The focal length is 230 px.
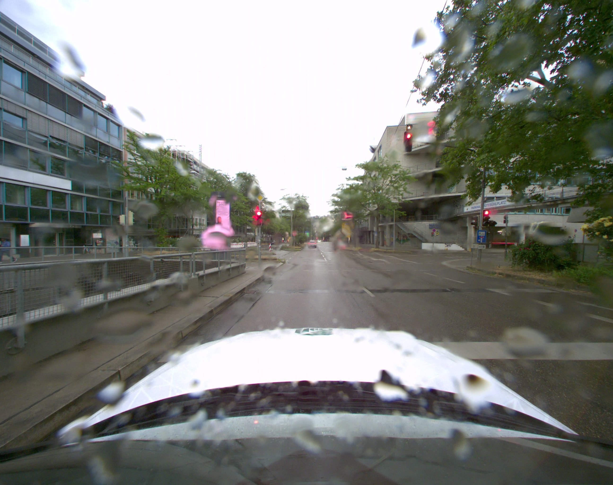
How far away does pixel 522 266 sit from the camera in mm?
11734

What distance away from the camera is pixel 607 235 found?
6862 mm

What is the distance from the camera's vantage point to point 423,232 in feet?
131

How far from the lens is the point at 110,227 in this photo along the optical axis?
88.9 ft

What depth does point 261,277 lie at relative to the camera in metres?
9.59

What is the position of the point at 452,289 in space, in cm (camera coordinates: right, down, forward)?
(448, 149, 723)

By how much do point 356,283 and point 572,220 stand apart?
24378mm

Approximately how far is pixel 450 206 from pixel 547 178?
2937cm

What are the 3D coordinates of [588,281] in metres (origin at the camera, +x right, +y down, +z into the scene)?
(8.29, 1.19, 6.84)

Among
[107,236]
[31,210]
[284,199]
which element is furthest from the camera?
[284,199]

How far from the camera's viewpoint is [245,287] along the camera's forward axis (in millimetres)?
7328

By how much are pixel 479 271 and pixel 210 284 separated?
11991 millimetres

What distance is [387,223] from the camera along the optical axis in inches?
1808

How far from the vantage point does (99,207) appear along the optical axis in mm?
25207

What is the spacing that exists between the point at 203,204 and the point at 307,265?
2552 cm

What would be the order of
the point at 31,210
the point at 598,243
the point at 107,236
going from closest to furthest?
the point at 598,243 → the point at 31,210 → the point at 107,236

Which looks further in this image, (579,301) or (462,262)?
(462,262)

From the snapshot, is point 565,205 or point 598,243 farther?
point 565,205

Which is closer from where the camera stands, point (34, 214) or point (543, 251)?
point (543, 251)

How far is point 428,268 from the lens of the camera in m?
13.2

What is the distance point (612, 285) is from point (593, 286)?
35 centimetres

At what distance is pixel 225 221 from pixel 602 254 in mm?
18482

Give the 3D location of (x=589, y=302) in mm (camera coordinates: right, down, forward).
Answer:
(6827, 1475, 5608)
